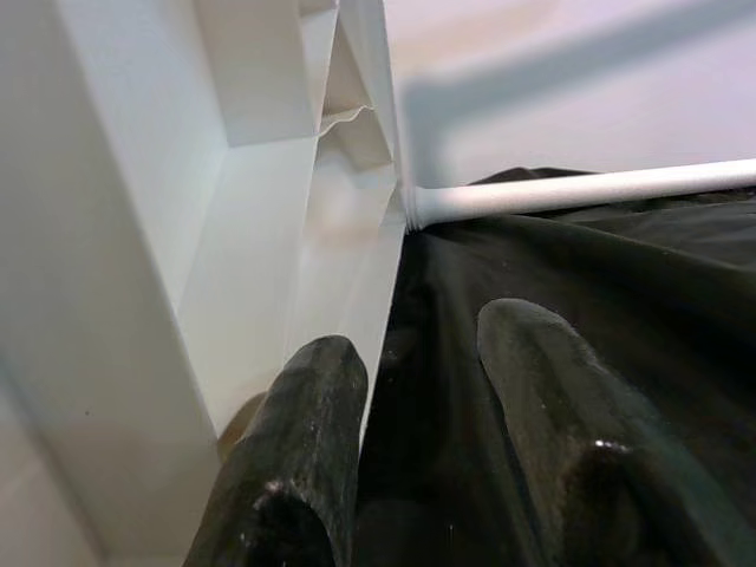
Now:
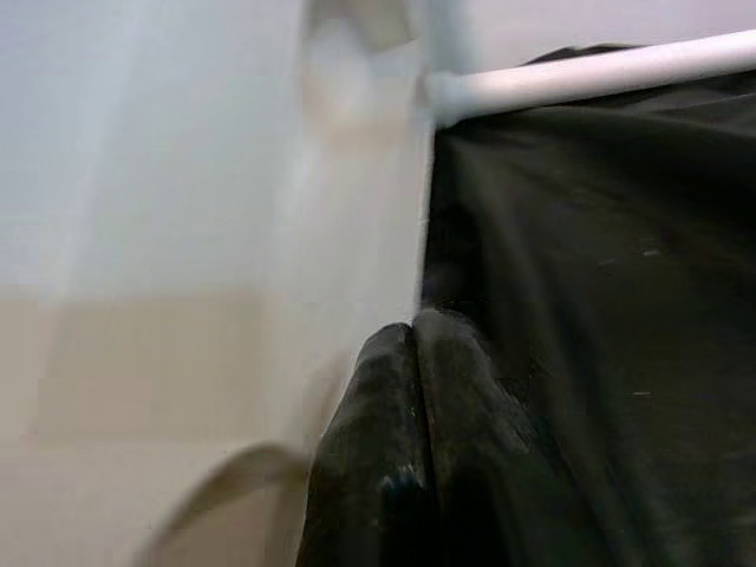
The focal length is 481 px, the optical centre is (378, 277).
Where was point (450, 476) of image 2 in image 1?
on the gripper
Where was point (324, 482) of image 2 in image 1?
on the gripper
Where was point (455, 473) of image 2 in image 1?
on the gripper
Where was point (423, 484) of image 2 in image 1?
on the gripper
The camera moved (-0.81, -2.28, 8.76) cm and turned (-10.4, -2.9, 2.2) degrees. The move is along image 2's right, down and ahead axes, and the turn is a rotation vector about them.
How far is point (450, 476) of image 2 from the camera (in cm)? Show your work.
In image 1: it moves with the camera, so can't triangulate
Depth by eye ≈ 5.9 cm
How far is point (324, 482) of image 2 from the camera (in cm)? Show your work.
In image 1: it moves with the camera, so can't triangulate
Depth by eye ≈ 6.1 cm
